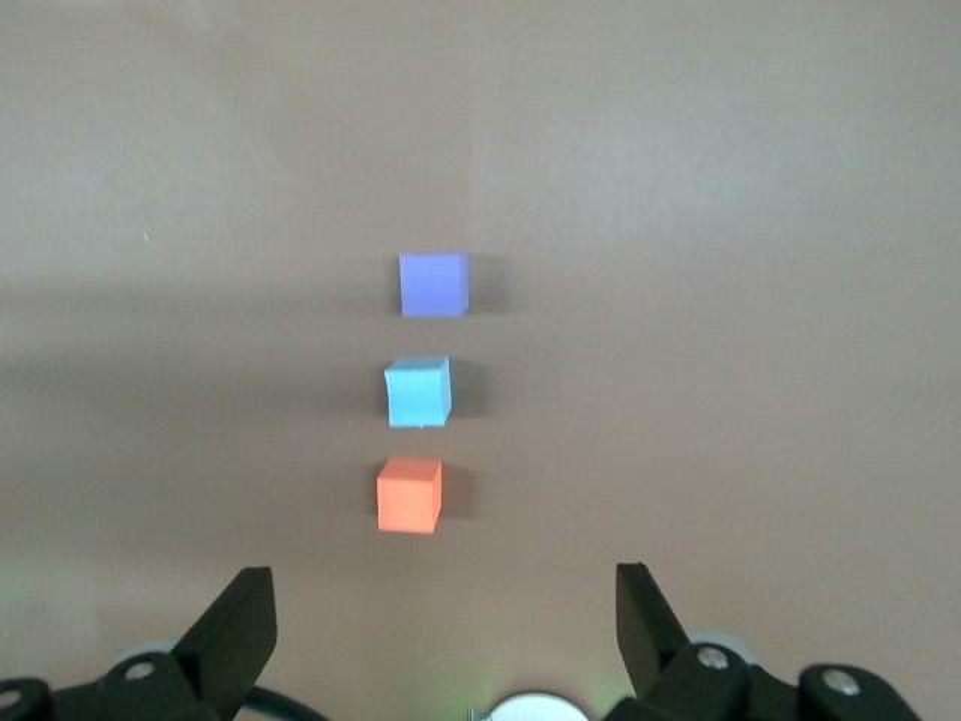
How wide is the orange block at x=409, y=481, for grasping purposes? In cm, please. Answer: 6.9 cm
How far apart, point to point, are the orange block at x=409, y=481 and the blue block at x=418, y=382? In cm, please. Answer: 11.7 cm
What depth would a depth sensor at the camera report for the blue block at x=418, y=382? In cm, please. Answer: 59.7 cm
